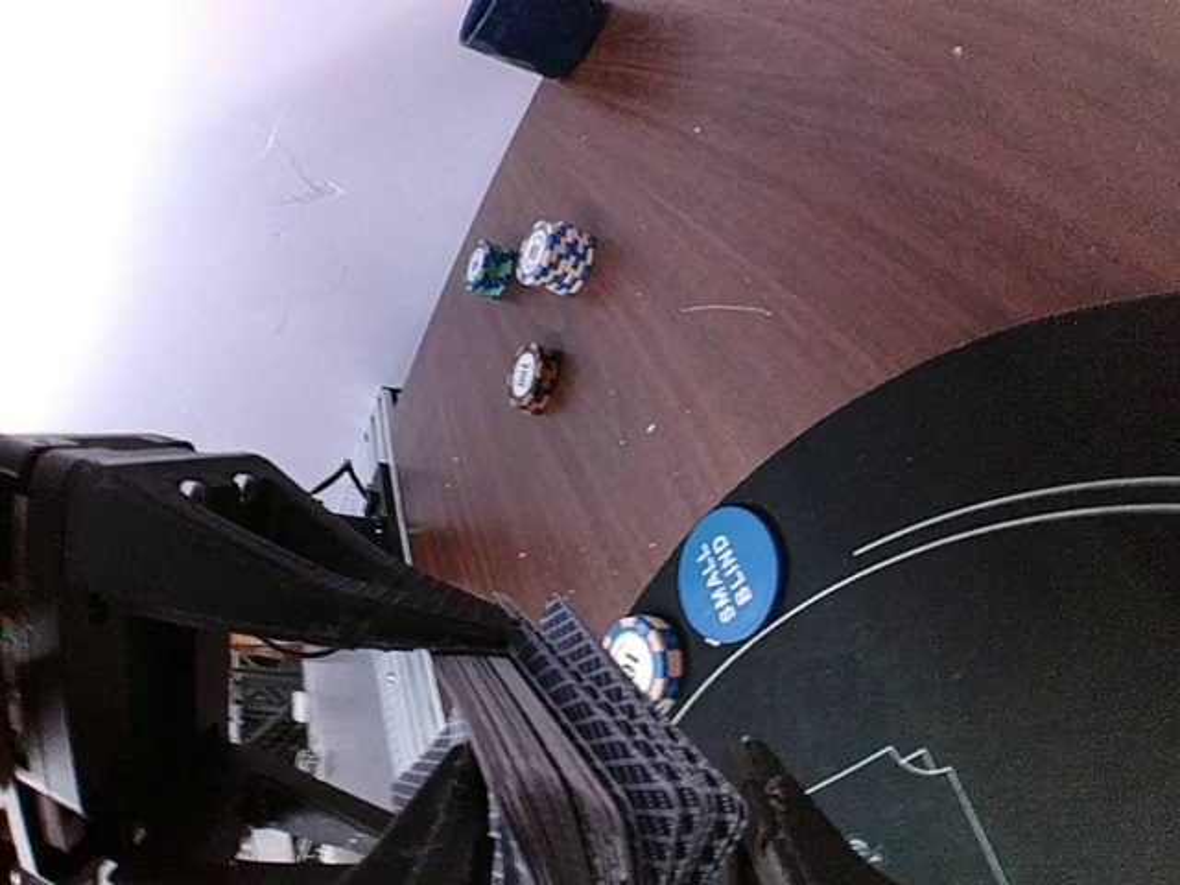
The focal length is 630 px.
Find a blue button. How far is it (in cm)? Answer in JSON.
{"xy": [731, 561], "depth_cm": 21.5}
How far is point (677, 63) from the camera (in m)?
0.31
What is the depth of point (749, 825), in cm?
6.8
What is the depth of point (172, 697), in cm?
11.7
